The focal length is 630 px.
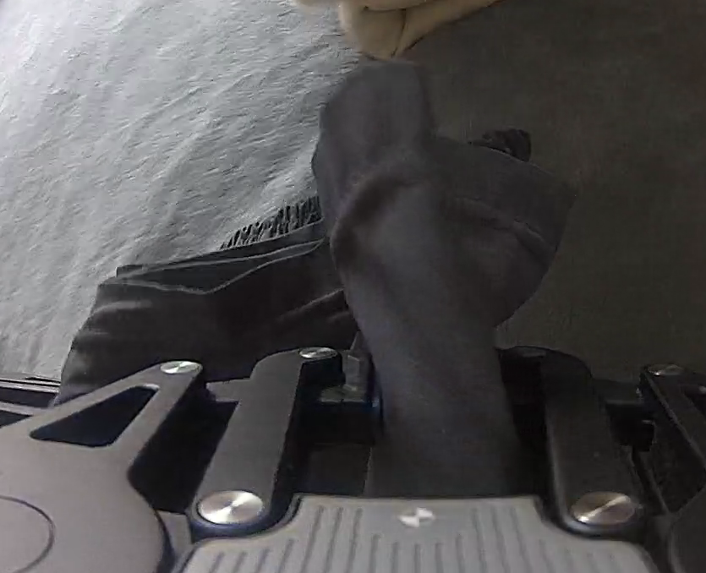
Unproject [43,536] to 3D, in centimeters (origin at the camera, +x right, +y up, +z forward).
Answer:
(-3.3, -2.7, 5.8)

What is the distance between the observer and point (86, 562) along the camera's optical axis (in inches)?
2.18

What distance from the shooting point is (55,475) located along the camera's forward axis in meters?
0.068

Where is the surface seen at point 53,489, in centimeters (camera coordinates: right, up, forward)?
(-3.5, -2.4, 6.5)

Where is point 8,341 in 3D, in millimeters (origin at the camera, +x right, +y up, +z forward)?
(-244, -45, 399)

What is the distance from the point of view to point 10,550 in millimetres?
56

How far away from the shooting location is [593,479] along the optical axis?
6.7 centimetres

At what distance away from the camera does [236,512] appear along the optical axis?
0.064 meters

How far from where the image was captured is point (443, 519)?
6.4cm

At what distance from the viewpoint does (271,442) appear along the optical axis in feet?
0.256

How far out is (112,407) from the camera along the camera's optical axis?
88 millimetres

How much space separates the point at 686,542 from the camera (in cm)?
5.3
